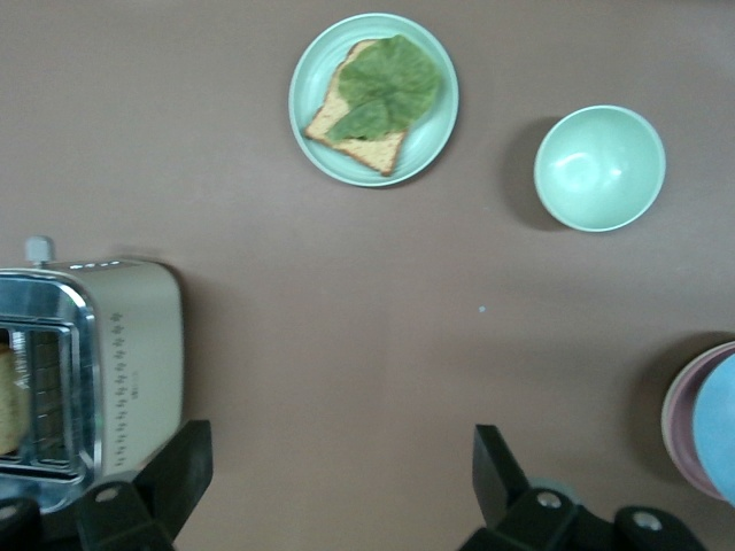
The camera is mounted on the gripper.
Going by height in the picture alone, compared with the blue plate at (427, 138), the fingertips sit lower.
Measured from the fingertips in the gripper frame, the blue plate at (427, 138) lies 8 cm to the right, 20 cm up and 39 cm forward.
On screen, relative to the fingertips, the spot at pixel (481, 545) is lower.
